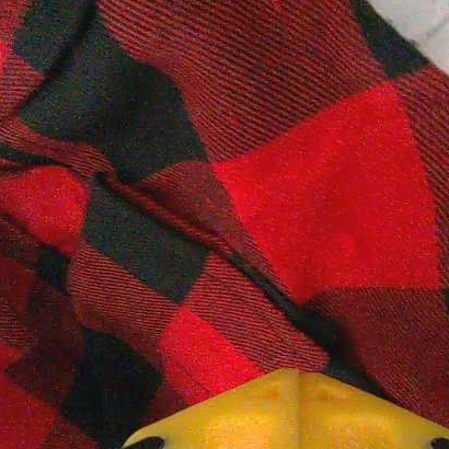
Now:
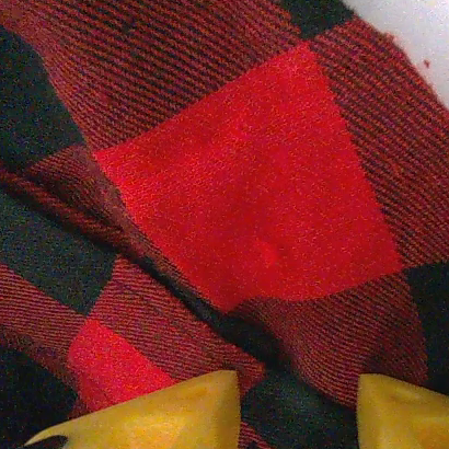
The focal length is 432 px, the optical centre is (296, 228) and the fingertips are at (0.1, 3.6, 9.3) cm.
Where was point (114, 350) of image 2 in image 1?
[201, 335]
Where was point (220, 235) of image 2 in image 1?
[308, 232]
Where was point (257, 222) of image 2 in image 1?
[340, 221]
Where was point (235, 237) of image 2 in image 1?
[321, 233]
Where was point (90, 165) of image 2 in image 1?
[205, 175]
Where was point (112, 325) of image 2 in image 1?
[201, 313]
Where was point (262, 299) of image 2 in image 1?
[334, 289]
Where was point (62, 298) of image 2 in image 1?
[161, 289]
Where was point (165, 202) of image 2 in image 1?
[267, 203]
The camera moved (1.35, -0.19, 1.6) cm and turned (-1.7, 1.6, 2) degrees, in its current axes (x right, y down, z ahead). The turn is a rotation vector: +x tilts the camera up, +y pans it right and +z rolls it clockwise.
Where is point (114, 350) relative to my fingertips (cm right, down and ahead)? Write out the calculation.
Match in image 1: (201, 335)
Lens distortion: small
Without the rotation = (201, 335) rotated by (1.7, -1.6, -2) degrees = (193, 326)
Parallax in x = 193 - 114 = 79 px
Pixels from centre = 193 - 296 = -103 px
Depth = (focal length * move right - pixels from centre * move ahead) / parallax = (432 * 1.35 - (-103) * 1.6) / 79 = (583.2 - (-164.8)) / 79 = 748 / 79 = 9.5 cm
Right of the camera = (x - centre x) * depth / focal length = (114 - 296) * 9.5 / 432 = -4.0 cm
Down from the camera = (y - centre y) * depth / focal length = (350 - 228) * 9.5 / 432 = 2.7 cm
From the fingertips = (right, down, depth) - fingertips = (-4.0, 2.7, 9.5) - (0.1, 3.6, 9.3) = (-4.1, -0.9, 0.2) cm
Between the fingers? maybe
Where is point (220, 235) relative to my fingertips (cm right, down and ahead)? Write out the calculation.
Match in image 1: (308, 232)
Lens distortion: small
Without the rotation = (308, 232) rotated by (1.7, -1.6, -2) degrees = (296, 219)
Parallax in x = 296 - 220 = 76 px
Pixels from centre = 296 - 296 = 0 px
Depth = (focal length * move right - pixels from centre * move ahead) / parallax = (432 * 1.35 - 0 * 1.6) / 76 = (583.2 - 0) / 76 = 583.2 / 76 = 7.7 cm
Right of the camera = (x - centre x) * depth / focal length = (220 - 296) * 7.7 / 432 = -1.4 cm
Down from the camera = (y - centre y) * depth / focal length = (235 - 228) * 7.7 / 432 = 0.1 cm
From the fingertips = (right, down, depth) - fingertips = (-1.4, 0.1, 7.7) - (0.1, 3.6, 9.3) = (-1.5, -3.5, -1.6) cm
Between the fingers? no
